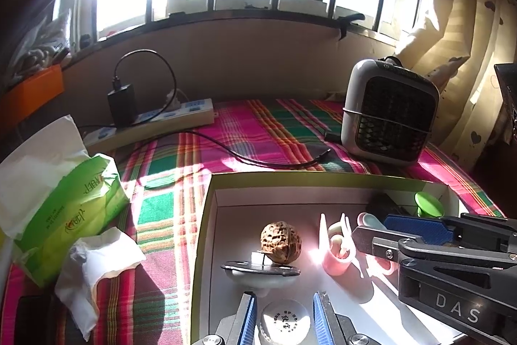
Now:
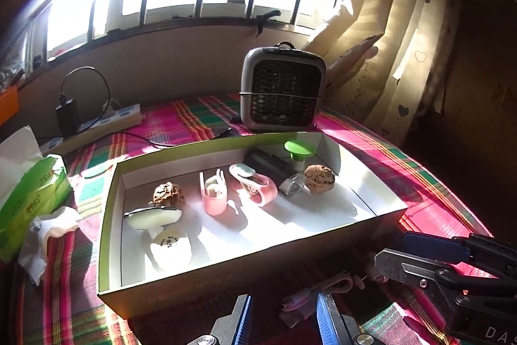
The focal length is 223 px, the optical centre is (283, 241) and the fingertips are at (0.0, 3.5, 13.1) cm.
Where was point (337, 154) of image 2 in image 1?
[454, 210]
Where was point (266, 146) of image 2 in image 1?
[392, 191]
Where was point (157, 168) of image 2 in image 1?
[257, 192]
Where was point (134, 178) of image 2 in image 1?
[228, 201]
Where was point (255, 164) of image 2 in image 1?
[383, 214]
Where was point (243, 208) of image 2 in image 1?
[369, 271]
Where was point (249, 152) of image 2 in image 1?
[374, 195]
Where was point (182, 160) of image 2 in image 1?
[289, 188]
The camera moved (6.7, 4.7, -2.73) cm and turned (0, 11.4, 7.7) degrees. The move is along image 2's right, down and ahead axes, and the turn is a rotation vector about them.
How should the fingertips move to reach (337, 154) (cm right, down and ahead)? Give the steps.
In image 1: (454, 210)
Lens distortion: too large to triangulate
Depth by eye ≈ 24.1 cm
Right of the camera ≈ 6.3 cm
Down from the camera ≈ -10.1 cm
Offset = (right, down, depth) - fingertips = (6.3, -10.1, 24.1) - (0.0, 3.5, 13.1) = (6.3, -13.6, 11.0) cm
Between the fingers? no
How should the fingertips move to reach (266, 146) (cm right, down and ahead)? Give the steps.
In image 1: (392, 191)
Lens distortion: too large to triangulate
Depth by eye ≈ 23.2 cm
Right of the camera ≈ -1.9 cm
Down from the camera ≈ -10.6 cm
Offset = (right, down, depth) - fingertips = (-1.9, -10.6, 23.2) - (0.0, 3.5, 13.1) = (-1.9, -14.1, 10.1) cm
Between the fingers? no
